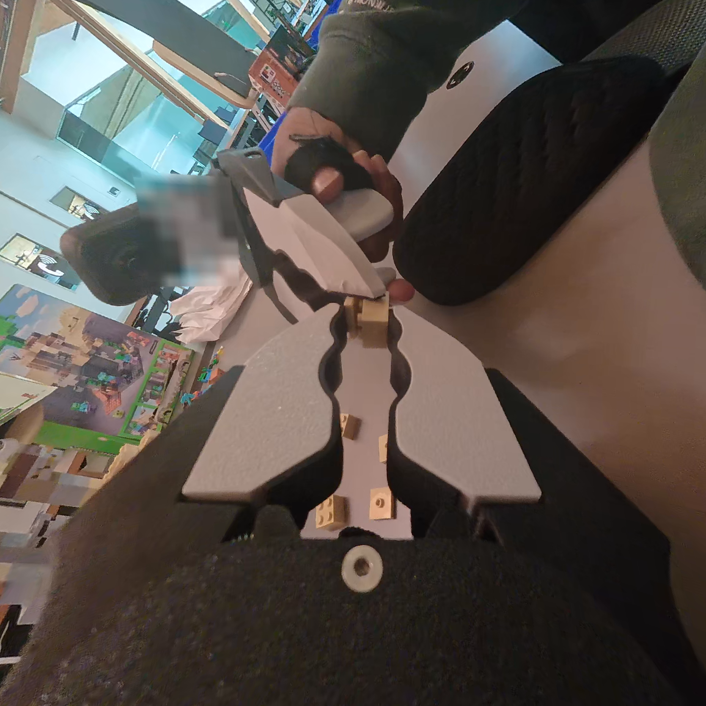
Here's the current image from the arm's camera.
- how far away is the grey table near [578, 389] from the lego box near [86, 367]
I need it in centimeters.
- 64.3 cm.
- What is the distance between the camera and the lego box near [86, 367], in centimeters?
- 54.5 cm.
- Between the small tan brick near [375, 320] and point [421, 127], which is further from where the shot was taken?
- Point [421, 127].
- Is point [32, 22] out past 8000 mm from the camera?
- No.
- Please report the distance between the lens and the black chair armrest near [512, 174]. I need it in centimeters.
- 20.6 cm.
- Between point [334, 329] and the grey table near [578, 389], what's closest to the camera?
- Point [334, 329].
